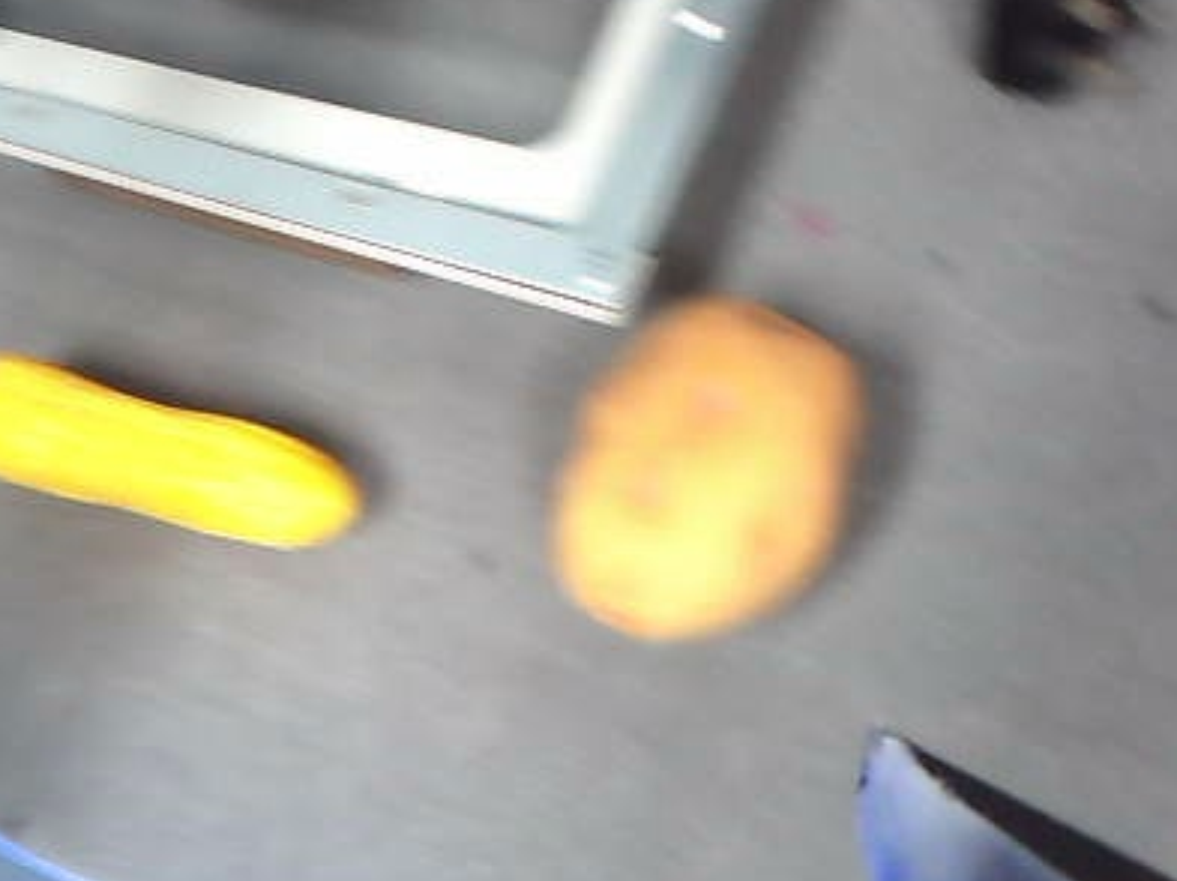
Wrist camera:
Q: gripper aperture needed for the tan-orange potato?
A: approximately 6.5 centimetres
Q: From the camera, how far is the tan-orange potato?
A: approximately 31.1 centimetres
